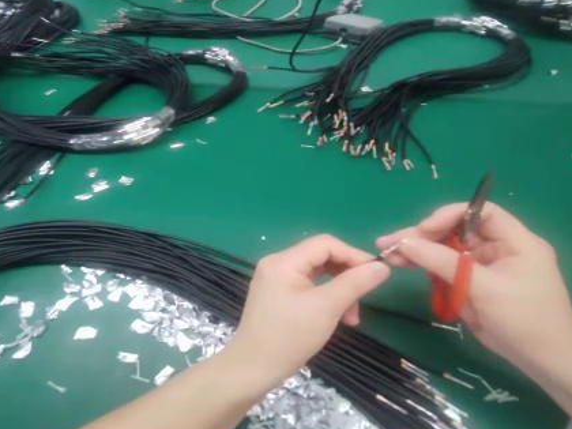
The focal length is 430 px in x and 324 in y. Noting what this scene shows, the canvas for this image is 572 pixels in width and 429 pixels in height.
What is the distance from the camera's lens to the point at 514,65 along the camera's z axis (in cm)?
59.6

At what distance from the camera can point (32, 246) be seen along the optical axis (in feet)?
1.286

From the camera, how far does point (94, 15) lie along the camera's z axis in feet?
2.479

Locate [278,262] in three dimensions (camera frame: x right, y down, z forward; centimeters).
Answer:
(-0.5, 3.5, 25.4)

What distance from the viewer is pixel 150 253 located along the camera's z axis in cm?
38.5

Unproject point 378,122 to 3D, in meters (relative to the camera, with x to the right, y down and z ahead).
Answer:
(0.113, -0.152, 0.517)

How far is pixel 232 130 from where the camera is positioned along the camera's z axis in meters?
0.516

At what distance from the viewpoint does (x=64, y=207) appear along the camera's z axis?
442 mm

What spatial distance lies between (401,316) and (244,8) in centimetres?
72.5

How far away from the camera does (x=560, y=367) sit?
0.243 meters

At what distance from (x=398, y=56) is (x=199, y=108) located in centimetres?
33.0

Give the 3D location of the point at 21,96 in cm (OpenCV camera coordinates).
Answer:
(-38.6, -22.6, 57.3)

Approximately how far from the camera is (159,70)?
571 mm

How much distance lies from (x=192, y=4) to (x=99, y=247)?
0.660m

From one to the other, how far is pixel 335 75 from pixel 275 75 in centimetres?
8.9

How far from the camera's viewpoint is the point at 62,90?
0.577 meters

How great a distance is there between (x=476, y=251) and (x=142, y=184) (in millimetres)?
345

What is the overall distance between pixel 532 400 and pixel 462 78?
482 millimetres
